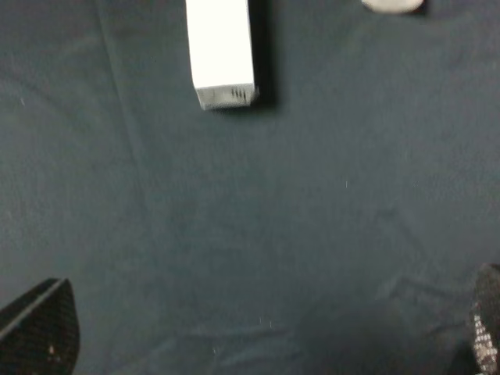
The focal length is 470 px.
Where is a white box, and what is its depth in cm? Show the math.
Position in the image: (217, 23)
Edge pixels: (190, 55), (251, 49)
Size in pixels = sqrt((251 - 190)^2 + (55 - 49)^2) = 61 px
True size ≈ 4.2 cm
Depth = focal length * true size / size in pixels = 470 * 4.2 / 61 = 32.4 cm
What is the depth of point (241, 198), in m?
0.380
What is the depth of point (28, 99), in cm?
38.0
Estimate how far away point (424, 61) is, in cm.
39.9
